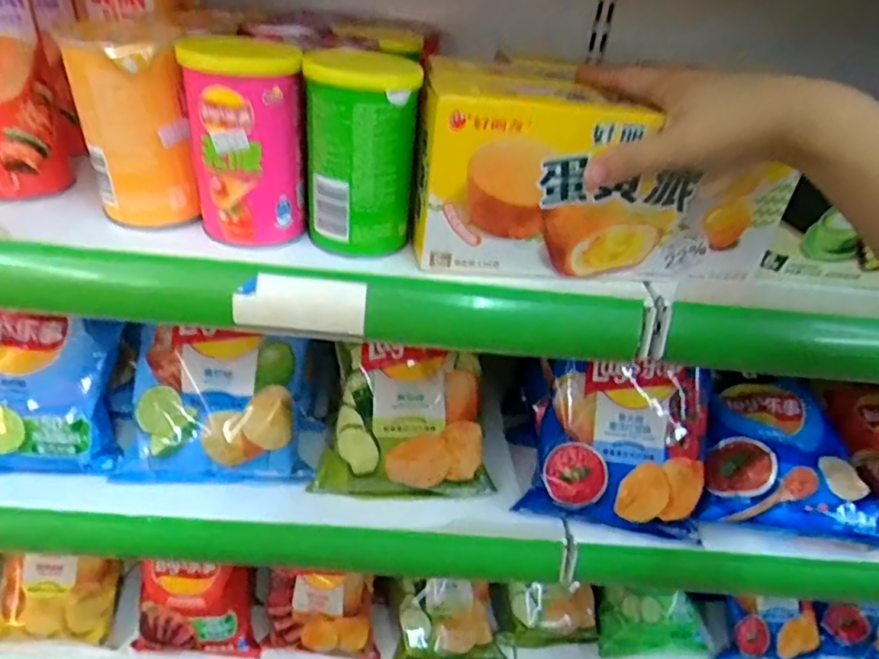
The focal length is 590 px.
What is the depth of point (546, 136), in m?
0.34
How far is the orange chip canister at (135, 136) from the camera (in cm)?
37.0
